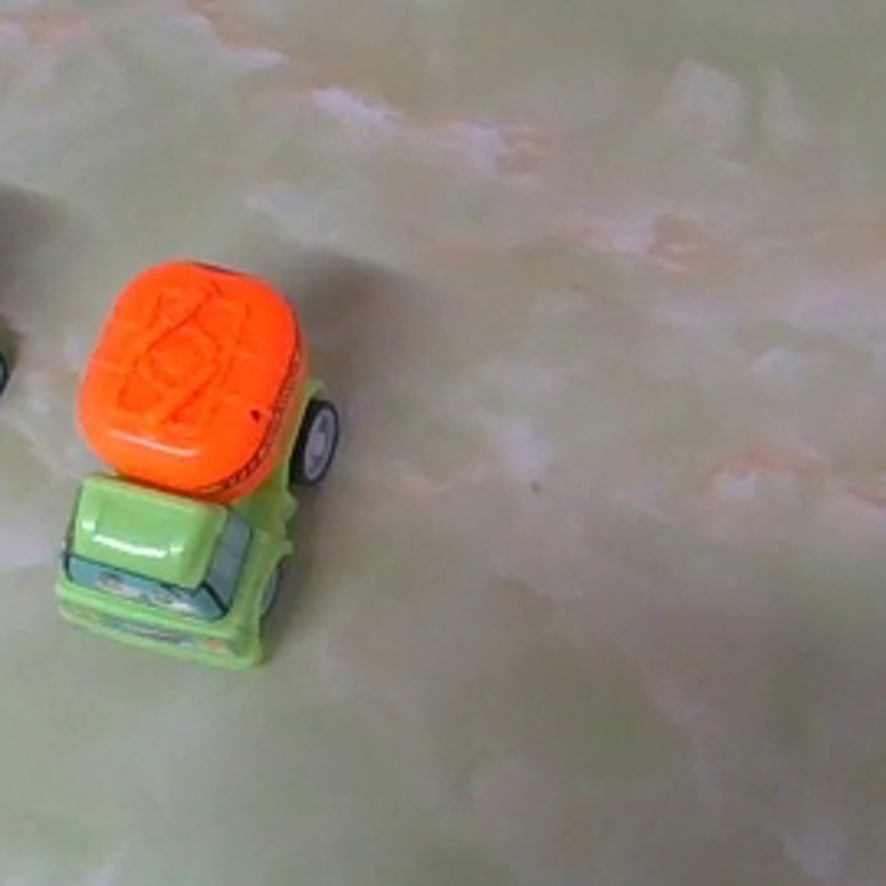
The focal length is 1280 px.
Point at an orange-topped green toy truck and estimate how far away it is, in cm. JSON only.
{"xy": [201, 405], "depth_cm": 16.2}
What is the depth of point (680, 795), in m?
0.172
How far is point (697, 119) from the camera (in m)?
0.210
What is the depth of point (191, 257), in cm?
20.9
